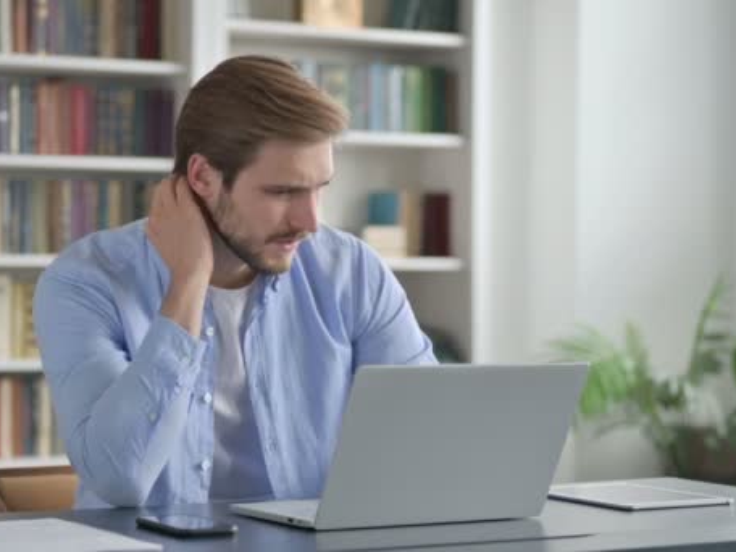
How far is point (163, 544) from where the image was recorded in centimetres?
341

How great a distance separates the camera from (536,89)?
33.2 ft

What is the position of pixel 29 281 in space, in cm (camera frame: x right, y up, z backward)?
(-96, -2, -927)

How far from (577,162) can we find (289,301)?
4.99m

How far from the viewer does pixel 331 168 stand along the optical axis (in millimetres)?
4715

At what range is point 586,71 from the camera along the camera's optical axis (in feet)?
32.4

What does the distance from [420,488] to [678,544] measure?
352 mm

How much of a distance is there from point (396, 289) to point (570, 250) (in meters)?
4.82

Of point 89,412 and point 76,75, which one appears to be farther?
point 76,75

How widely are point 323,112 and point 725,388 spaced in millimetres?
5919

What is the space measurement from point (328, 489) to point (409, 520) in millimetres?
163

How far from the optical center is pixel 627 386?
932 cm

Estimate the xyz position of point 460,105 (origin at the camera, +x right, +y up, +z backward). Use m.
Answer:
(0.28, 0.51, -9.84)

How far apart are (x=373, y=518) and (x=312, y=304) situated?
1295 millimetres

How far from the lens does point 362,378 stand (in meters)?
3.51

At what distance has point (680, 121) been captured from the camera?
10.2 m

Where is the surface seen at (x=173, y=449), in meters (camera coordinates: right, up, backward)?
(-0.27, -0.24, -4.52)

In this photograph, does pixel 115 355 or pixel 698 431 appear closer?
pixel 115 355

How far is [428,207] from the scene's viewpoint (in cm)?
986

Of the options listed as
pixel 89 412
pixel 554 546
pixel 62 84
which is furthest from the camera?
pixel 62 84

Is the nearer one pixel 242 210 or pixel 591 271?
pixel 242 210

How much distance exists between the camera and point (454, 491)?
12.4 ft

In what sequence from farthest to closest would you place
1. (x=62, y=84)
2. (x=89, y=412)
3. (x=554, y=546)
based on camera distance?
(x=62, y=84)
(x=89, y=412)
(x=554, y=546)
